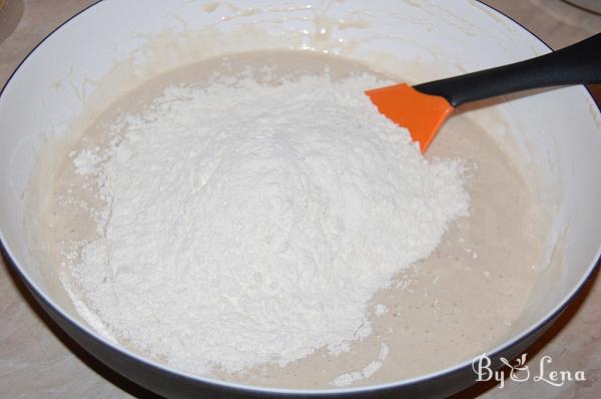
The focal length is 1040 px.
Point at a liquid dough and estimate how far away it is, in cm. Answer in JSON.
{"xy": [418, 296], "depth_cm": 51.5}
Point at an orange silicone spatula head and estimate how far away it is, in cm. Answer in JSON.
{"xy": [412, 110], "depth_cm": 57.9}
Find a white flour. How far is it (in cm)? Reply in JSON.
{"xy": [255, 220], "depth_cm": 49.8}
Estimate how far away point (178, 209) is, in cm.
51.3
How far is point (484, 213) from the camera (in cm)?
55.9
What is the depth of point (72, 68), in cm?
58.8
